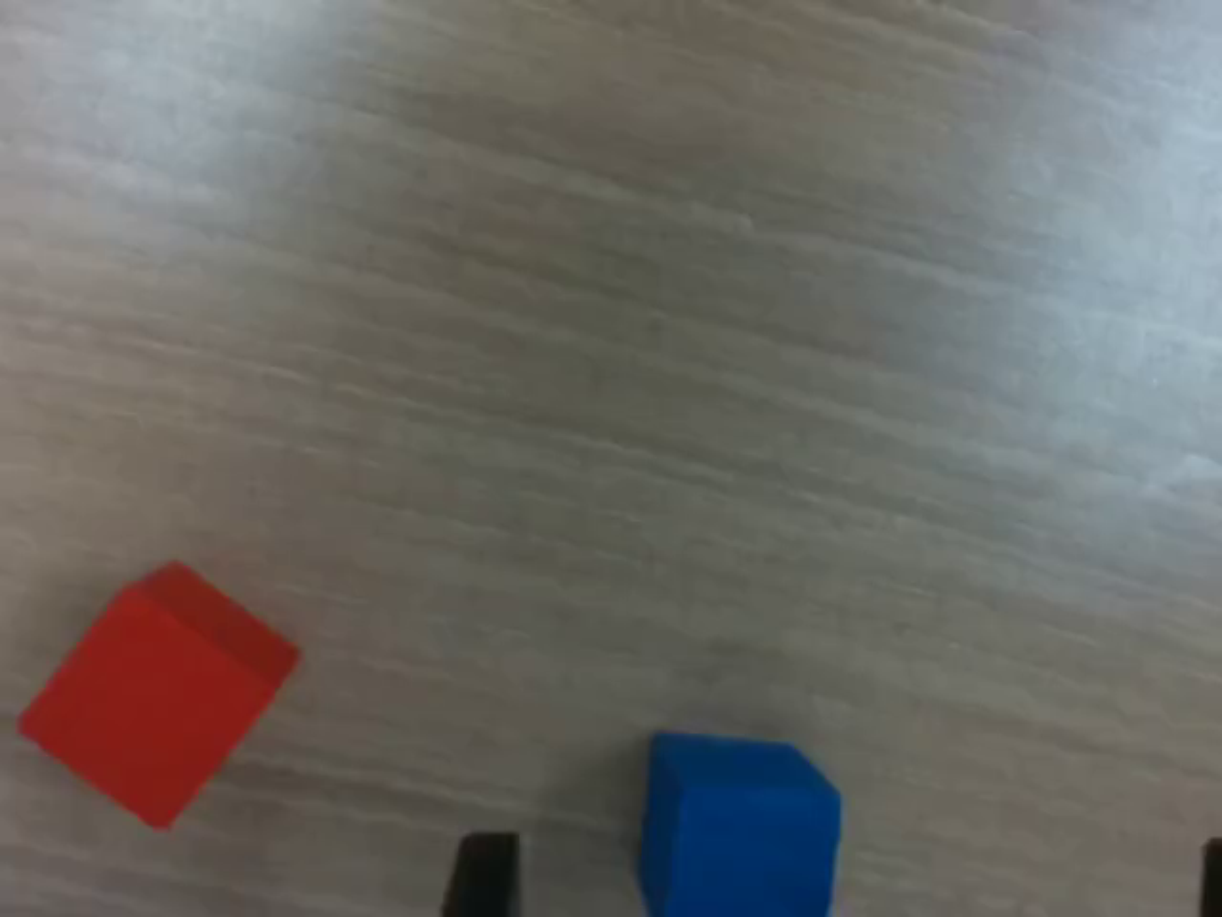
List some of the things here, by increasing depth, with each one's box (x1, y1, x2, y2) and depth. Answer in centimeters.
1. red cube: [19, 564, 298, 827]; 16.2 cm
2. blue cube: [640, 734, 840, 917]; 17.4 cm

